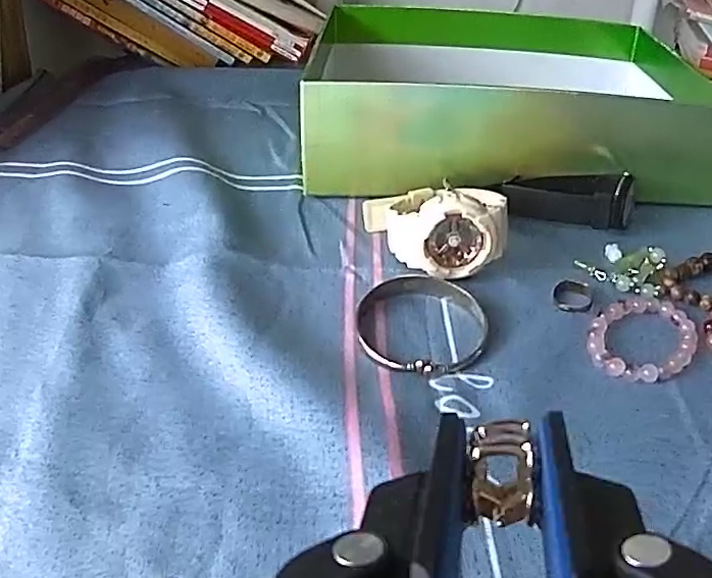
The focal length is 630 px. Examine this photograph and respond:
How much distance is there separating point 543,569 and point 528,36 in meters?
0.445

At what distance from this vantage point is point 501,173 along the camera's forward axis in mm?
357

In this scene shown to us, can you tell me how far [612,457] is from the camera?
0.219 m

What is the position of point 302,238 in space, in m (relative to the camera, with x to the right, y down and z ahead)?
(-0.029, -0.027, 0.341)

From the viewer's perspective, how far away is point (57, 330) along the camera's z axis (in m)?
0.283

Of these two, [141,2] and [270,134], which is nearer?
[270,134]

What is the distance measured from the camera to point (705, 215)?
359 millimetres

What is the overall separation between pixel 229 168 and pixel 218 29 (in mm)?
208

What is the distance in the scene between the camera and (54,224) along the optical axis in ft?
1.171

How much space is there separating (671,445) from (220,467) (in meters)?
0.174

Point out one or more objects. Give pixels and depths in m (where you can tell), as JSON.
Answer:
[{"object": "cream watch", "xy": [442, 231], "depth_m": 0.298}, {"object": "silver bangle", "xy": [421, 323]}, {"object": "rose-gold link bracelet", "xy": [500, 476]}, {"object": "open green box", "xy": [518, 114], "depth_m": 0.334}]

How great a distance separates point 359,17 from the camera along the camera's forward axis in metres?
0.492

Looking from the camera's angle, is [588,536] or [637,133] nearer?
[588,536]

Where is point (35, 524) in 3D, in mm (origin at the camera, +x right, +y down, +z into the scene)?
(-123, 85, 200)

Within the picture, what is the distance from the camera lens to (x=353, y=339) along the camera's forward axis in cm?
27.7

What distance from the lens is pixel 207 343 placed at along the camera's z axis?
0.899 ft

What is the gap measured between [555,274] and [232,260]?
0.165 metres

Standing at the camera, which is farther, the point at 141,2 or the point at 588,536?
the point at 141,2
